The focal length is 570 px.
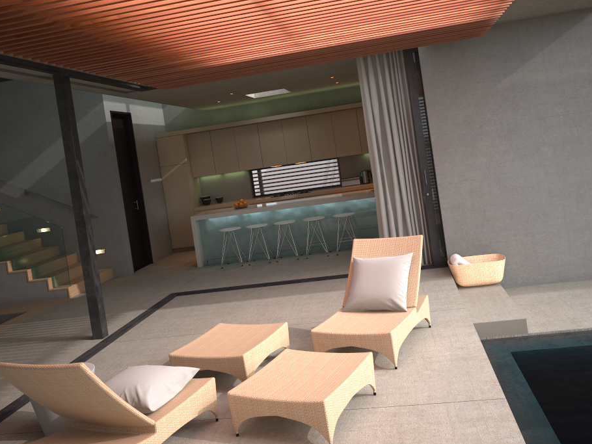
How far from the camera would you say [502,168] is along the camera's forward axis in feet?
23.2

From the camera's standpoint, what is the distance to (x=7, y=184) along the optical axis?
10.6 metres

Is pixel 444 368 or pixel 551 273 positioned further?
pixel 551 273

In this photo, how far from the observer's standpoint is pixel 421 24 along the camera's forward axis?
17.3 ft

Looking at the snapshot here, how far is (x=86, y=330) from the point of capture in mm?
6988

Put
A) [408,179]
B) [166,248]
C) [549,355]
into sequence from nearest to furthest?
[549,355]
[408,179]
[166,248]

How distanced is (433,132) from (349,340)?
351 centimetres

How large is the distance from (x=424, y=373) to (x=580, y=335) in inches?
79.3

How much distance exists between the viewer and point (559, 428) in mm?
3905

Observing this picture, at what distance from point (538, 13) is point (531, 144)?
5.14 ft

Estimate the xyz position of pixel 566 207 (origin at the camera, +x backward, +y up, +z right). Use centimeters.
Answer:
(-700, 18, 331)

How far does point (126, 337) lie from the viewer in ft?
21.4

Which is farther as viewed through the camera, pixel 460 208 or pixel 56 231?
pixel 56 231

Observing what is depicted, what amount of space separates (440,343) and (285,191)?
8.06 metres

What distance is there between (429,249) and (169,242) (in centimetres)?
642

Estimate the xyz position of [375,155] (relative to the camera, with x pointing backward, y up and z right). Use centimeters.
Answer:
(-765, 89, 107)

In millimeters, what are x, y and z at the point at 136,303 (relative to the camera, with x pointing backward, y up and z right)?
(-8067, -1106, -2181)

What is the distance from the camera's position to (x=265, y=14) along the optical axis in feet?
13.7

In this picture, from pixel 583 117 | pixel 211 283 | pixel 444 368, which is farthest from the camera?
pixel 211 283

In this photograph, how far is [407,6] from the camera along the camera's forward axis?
178 inches

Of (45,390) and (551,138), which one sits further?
(551,138)

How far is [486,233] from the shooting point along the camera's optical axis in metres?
7.21

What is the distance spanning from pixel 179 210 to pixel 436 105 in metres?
6.81
